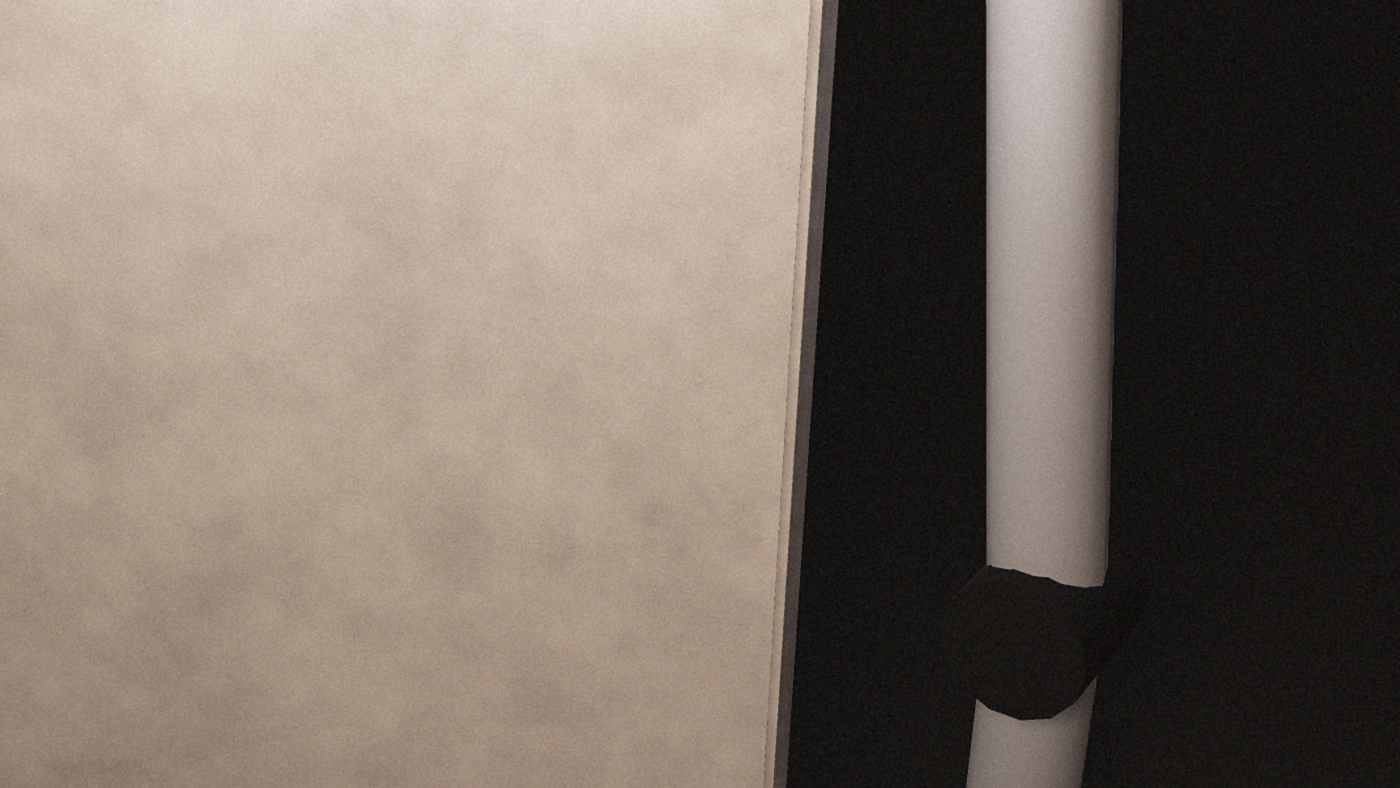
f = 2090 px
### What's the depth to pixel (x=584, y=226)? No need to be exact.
Close to 0.9 m.

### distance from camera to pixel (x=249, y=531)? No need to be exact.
About 1.0 m from the camera.

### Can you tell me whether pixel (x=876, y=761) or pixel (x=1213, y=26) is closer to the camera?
Pretty sure it's pixel (x=876, y=761).

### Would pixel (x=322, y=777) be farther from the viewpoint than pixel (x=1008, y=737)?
No.

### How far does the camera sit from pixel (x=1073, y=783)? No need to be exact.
1.3 m, roughly.

